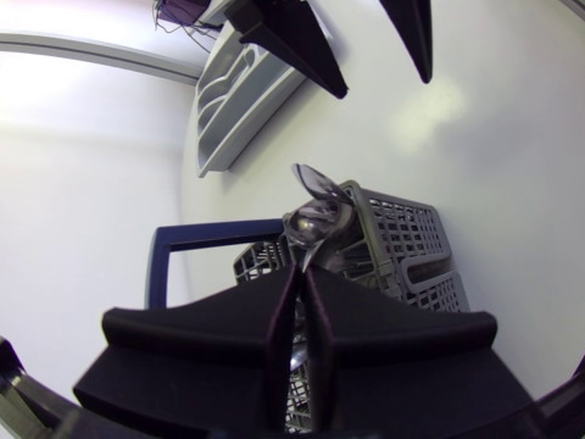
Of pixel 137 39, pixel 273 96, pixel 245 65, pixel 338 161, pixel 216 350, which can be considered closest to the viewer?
pixel 216 350

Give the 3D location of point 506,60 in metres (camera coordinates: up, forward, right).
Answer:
(0.134, 0.156, 0.187)

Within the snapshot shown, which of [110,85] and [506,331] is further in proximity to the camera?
[110,85]

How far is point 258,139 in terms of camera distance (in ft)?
1.495

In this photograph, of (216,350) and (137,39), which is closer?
(216,350)

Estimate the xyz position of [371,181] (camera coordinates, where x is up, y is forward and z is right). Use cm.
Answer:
(3.9, 27.6, 8.1)

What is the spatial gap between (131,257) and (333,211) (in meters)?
0.693

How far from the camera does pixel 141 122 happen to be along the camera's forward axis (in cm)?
86.5

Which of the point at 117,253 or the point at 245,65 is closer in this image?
the point at 245,65

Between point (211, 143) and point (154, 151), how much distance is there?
43.7 cm

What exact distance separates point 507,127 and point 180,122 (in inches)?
42.12

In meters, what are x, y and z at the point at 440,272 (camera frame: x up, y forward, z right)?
(-0.044, 0.194, 0.116)

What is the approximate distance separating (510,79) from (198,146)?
53.5 centimetres

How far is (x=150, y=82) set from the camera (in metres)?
0.979

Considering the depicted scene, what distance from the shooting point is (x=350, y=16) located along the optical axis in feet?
0.979

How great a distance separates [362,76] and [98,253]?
716 millimetres

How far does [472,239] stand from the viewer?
192mm

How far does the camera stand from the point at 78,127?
2.249 ft

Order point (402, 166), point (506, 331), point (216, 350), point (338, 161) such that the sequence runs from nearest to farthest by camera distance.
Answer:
point (216, 350)
point (506, 331)
point (402, 166)
point (338, 161)

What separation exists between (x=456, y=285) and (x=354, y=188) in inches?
4.87

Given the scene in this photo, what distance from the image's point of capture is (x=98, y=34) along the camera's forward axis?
89.5 cm

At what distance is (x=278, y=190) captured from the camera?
1.316 ft

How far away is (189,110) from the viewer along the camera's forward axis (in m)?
1.039
